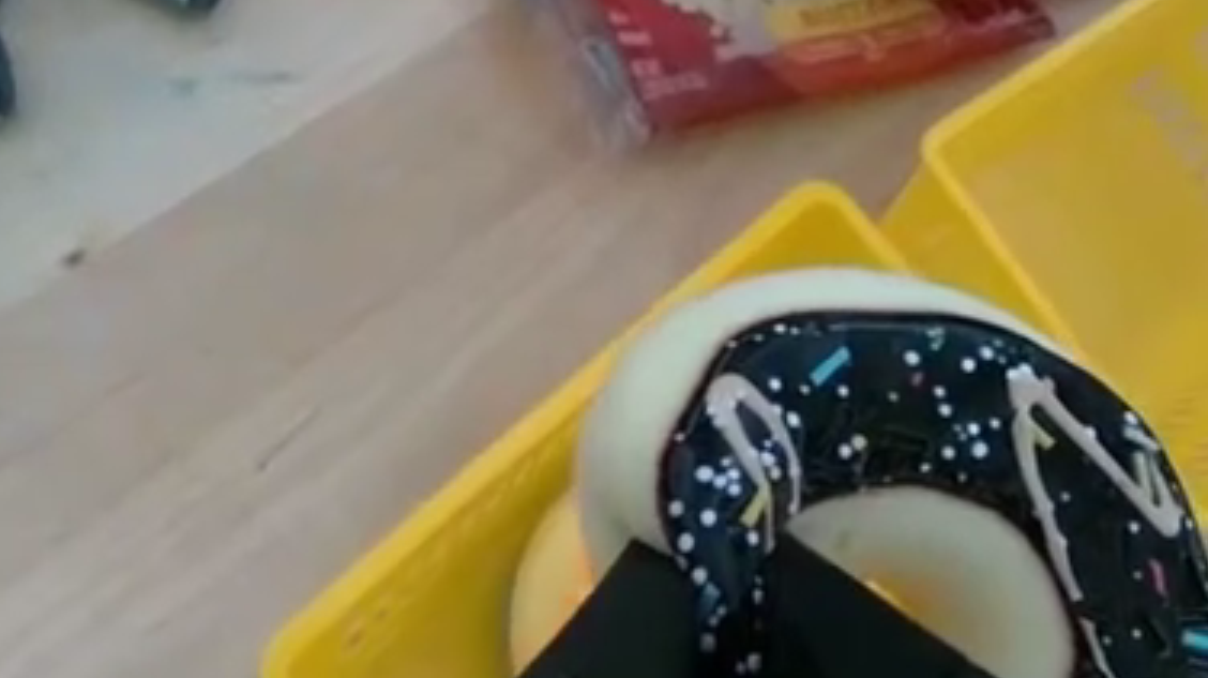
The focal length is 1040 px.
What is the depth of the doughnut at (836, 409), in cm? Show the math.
Actual size ≈ 6.6 cm
Edge pixels: (582, 527), (1196, 531)
Size in pixels = √((1196 − 582)² + (531 − 527)²) = 614 px
Distance from the camera = focal length × actual size ÷ size in pixels = 1040 × 6.6 ÷ 614 = 11.2 cm
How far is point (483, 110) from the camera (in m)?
0.270
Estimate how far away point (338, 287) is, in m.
0.244
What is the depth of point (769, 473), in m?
0.104
